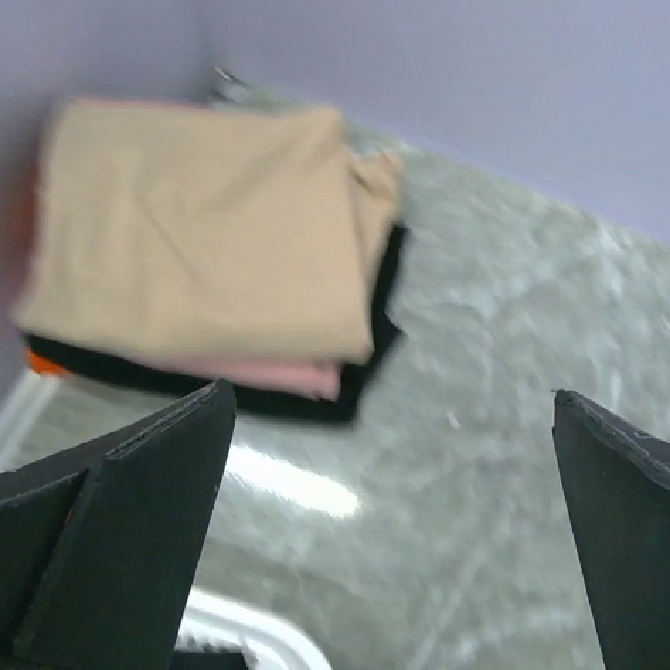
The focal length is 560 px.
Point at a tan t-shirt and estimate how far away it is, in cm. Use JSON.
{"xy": [197, 224], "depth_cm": 41.2}
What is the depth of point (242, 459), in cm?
45.8
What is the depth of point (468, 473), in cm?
48.1
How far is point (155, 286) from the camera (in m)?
0.386
